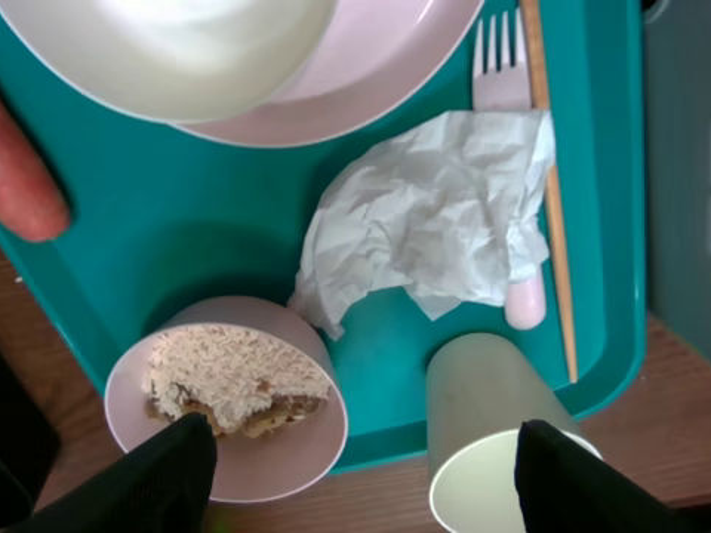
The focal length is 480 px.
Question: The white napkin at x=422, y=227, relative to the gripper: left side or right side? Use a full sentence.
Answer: To line up with the white napkin at x=422, y=227, the gripper must shift right.

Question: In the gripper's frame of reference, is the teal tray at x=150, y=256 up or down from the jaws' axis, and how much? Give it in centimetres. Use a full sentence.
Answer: The up/down move of the end effector in its own frame that lines it up with the teal tray at x=150, y=256 is 3.2cm down.

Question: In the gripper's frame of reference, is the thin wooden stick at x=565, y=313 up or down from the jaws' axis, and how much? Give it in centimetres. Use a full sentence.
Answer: In the gripper's own frame, the vertical correction needed to align with the thin wooden stick at x=565, y=313 is 6.6cm down.

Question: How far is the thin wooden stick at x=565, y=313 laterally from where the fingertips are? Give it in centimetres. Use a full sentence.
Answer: The TCP must translate sideways to align with the thin wooden stick at x=565, y=313, by 10.9cm right.

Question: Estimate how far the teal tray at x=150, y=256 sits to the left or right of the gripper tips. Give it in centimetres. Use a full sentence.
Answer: Laterally, the teal tray at x=150, y=256 lies away from the gripper tips by 11.2cm left.

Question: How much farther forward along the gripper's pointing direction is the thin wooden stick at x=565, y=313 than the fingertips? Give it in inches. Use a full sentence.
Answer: The approach depth from the fingertips to the thin wooden stick at x=565, y=313 is about 6.1in.

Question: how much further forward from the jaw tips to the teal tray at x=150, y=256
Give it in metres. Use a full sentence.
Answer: The remaining forward travel before the fingers are even with the teal tray at x=150, y=256 is 0.155m.

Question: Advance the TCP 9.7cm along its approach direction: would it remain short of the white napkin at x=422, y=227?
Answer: yep

